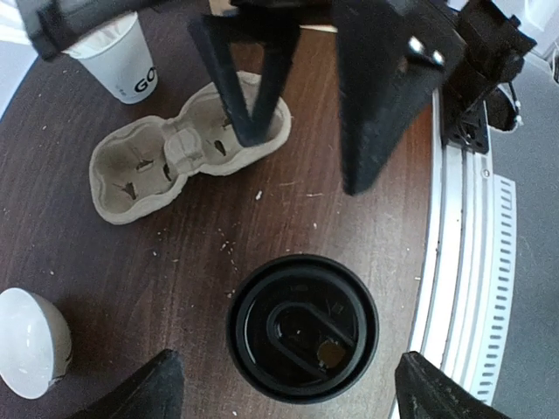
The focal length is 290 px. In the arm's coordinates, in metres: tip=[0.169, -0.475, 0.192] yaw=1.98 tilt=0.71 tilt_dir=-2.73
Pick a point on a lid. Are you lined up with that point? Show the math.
Lid: at (303, 319)
Going straight down, the gripper lands at: (291, 346)
Gap right in the picture ≈ 0.007 m
Gap up in the picture ≈ 0.016 m
Picture right, in the arm's axes = (cos(yaw), sin(yaw)) = (cos(1.98), sin(1.98)) = (-0.398, 0.917)
Picture up, in the arm's axes = (-sin(yaw), cos(yaw)) = (-0.917, -0.398)
Move = gap right × picture right + gap up × picture up = 0.007 × (-0.398, 0.917) + 0.016 × (-0.917, -0.398) = (-0.017, 0.000) m
Goal = tip + move = (0.169, -0.475) + (-0.017, 0.000) = (0.152, -0.475) m
Distance to move = √((-0.017)² + 0.000²) = 0.017 m
Lined up (within 0.02 m)? 0.017 < 0.02, so yes
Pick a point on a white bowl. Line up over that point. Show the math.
White bowl: at (44, 336)
Going straight down, the gripper lands at: (291, 346)
Gap right in the picture ≈ -0.233 m
Gap up in the picture ≈ -0.027 m (measured parallel to the ground, though from here the point appears above the landing spot)
Picture right, in the arm's axes = (cos(yaw), sin(yaw)) = (cos(1.98), sin(1.98)) = (-0.398, 0.917)
Picture up, in the arm's axes = (-sin(yaw), cos(yaw)) = (-0.917, -0.398)
Move = gap right × picture right + gap up × picture up = -0.233 × (-0.398, 0.917) + (-0.027) × (-0.917, -0.398) = (0.117, -0.203) m
Goal = tip + move = (0.169, -0.475) + (0.117, -0.203) = (0.286, -0.678) m
Distance to move = √(0.117² + (-0.203)²) = 0.234 m
Lined up before moving (within 0.02 m)? 0.234 ≥ 0.02, so no
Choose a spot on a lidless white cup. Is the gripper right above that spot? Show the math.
Lidless white cup: at (115, 54)
Going straight down, the gripper lands at: (291, 346)
Gap right in the picture ≈ -0.182 m
Gap up in the picture ≈ 0.256 m
Picture right, in the arm's axes = (cos(yaw), sin(yaw)) = (cos(1.98), sin(1.98)) = (-0.398, 0.917)
Picture up, in the arm's axes = (-sin(yaw), cos(yaw)) = (-0.917, -0.398)
Move = gap right × picture right + gap up × picture up = -0.182 × (-0.398, 0.917) + 0.256 × (-0.917, -0.398) = (-0.162, -0.269) m
Goal = tip + move = (0.169, -0.475) + (-0.162, -0.269) = (0.007, -0.744) m
Distance to move = √((-0.162)² + (-0.269)²) = 0.314 m
Lined up (within 0.02 m)? 0.314 ≥ 0.02, so no
